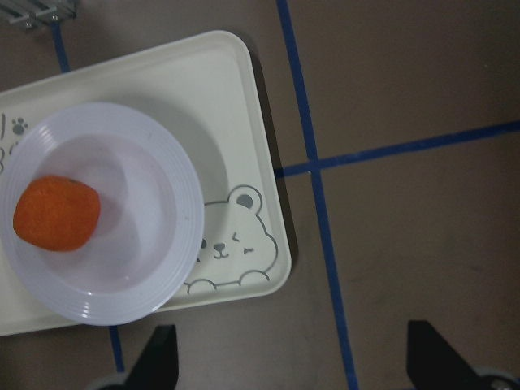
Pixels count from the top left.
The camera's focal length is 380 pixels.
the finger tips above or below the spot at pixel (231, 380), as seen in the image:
Above.
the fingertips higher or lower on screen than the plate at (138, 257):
Lower.
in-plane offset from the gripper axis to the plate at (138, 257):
Left 144 mm and down 36 mm.
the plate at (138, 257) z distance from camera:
404 mm.
